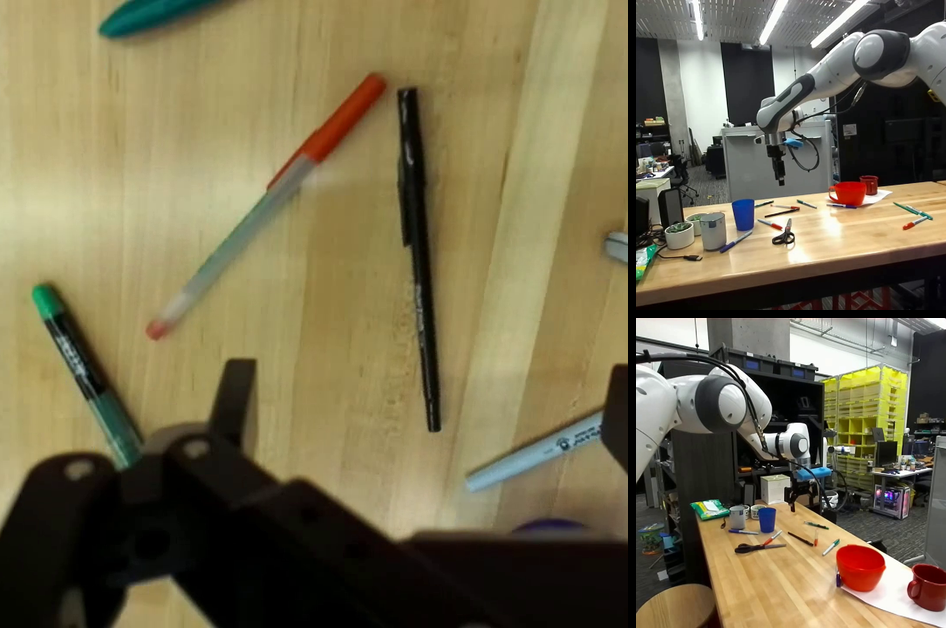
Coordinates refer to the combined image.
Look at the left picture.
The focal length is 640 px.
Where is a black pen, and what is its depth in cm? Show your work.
Pixel: (419, 253)
Endpoints: (406, 88), (429, 431)
Size in the image = sqrt((429 - 406)^2 + (431 - 88)^2) = 344 px
Real size ≈ 15.2 cm
Depth = focal length * real size / size in the image = 640 * 15.2 / 344 = 28.3 cm
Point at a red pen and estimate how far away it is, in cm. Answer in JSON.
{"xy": [265, 210], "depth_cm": 27.5}
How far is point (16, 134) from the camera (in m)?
0.276
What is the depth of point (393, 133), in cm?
26.6
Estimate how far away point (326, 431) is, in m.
0.307
